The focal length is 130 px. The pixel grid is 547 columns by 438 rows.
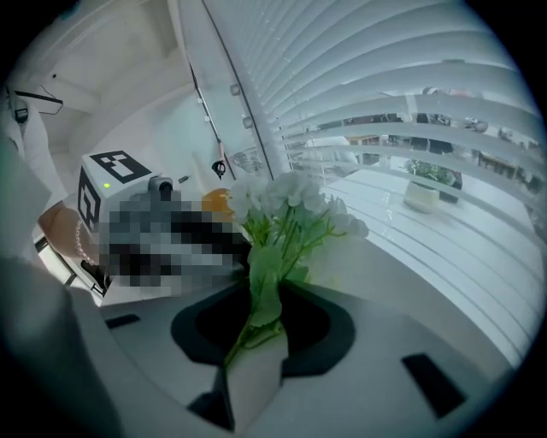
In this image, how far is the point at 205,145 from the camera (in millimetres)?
1757

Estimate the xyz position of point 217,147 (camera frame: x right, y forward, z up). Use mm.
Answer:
(-872, 1829, 1113)

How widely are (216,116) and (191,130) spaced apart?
0.488 metres

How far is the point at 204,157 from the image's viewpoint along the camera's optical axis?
1830mm

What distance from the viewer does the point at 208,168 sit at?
1925 millimetres

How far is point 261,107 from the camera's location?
0.876 feet

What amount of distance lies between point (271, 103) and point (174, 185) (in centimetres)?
229.1

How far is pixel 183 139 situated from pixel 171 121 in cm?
37.7

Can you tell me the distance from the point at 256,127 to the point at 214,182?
6.593 ft

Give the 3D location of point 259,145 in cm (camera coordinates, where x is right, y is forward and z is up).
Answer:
(-3.5, 32.5, 19.5)

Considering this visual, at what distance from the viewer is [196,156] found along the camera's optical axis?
1.775m

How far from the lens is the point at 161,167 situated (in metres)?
1.639

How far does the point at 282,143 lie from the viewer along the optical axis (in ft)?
1.029

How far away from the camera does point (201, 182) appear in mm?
1970

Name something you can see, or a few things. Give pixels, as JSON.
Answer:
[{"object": "flowers", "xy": [291, 205]}]
